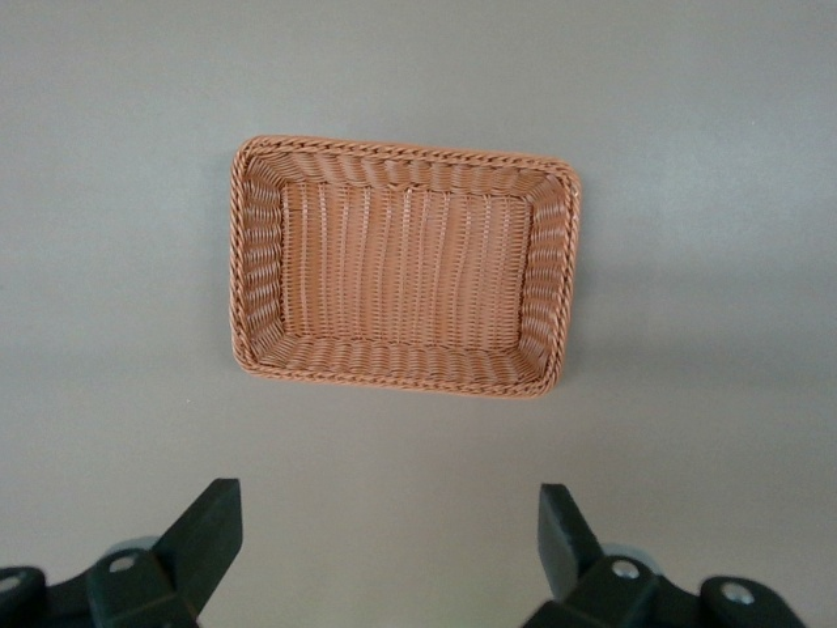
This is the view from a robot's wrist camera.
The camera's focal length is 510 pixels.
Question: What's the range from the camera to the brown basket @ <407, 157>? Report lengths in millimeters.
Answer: 492 mm

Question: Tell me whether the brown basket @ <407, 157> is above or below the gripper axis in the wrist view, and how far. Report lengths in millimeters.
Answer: 190 mm up

